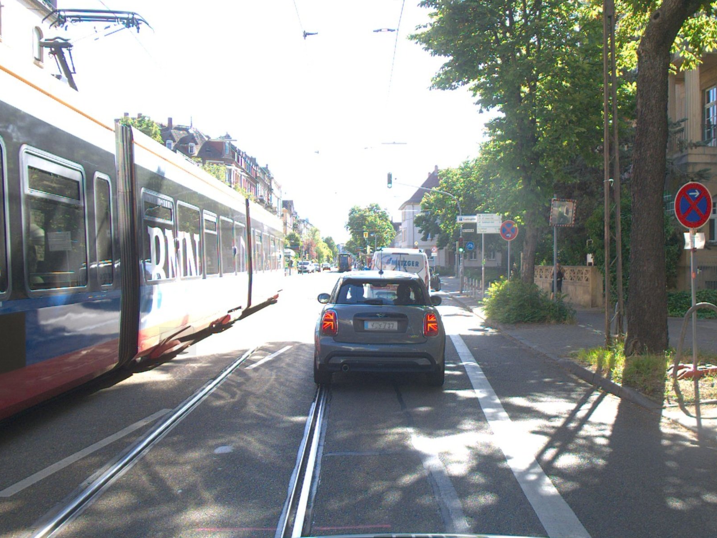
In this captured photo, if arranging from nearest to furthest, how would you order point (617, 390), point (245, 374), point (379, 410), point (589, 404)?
1. point (379, 410)
2. point (589, 404)
3. point (617, 390)
4. point (245, 374)

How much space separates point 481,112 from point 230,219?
931 centimetres

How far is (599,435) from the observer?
6.87 m

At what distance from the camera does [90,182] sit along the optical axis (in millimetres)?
7950

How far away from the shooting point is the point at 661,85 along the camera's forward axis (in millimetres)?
10900

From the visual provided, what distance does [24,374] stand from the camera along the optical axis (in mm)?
6327

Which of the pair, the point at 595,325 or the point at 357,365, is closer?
the point at 357,365

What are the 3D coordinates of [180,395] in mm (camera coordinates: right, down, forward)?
(-2097, 1426, 8671)

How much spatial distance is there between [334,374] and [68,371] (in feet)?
11.1

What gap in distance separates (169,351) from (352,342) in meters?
3.90

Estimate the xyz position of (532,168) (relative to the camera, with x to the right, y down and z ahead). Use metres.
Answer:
(4.88, -2.68, 20.09)

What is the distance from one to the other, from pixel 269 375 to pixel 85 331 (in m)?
3.07

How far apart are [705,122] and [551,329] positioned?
54.8 ft

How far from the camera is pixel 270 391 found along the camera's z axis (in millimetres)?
8888

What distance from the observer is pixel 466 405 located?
8.17 metres

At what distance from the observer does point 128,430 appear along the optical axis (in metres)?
6.85

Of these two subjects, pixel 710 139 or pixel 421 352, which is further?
pixel 710 139

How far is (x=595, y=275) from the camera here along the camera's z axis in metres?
25.2

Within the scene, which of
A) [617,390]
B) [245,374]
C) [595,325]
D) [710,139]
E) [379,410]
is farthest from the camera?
[710,139]

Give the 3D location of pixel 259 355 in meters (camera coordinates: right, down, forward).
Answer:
(-1.67, 1.40, 12.30)

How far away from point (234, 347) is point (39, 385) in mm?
6992

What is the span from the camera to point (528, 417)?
24.7 ft

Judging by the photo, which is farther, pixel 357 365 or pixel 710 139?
pixel 710 139
